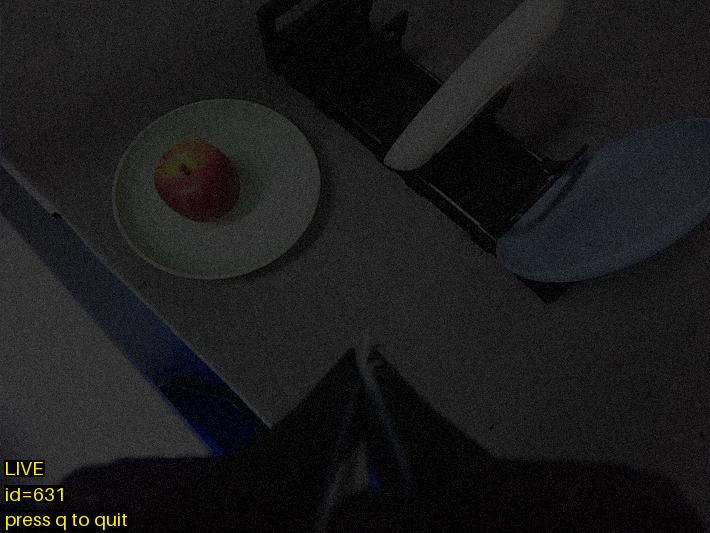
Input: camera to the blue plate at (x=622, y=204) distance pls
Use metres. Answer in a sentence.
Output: That's 0.431 metres.
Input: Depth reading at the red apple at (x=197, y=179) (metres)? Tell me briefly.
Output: Roughly 0.443 metres from the viewpoint.
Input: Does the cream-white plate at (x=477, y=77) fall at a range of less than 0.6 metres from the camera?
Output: yes
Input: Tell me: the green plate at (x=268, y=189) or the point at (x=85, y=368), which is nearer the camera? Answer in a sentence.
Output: I'd say the point at (x=85, y=368).
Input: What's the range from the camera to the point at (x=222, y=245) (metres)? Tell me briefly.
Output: 0.490 metres or so.
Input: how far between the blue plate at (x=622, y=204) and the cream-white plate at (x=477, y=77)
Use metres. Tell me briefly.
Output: Somewhere around 0.182 metres.
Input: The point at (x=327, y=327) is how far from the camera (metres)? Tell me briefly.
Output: 0.469 metres from the camera.
